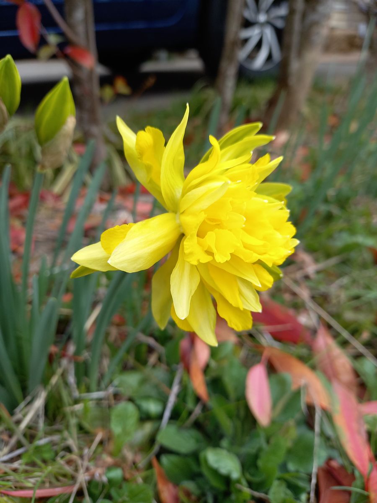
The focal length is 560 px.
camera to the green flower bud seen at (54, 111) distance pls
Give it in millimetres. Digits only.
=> 186
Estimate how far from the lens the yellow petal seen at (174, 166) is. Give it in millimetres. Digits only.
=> 178
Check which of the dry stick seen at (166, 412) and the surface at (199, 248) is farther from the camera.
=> dry stick seen at (166, 412)
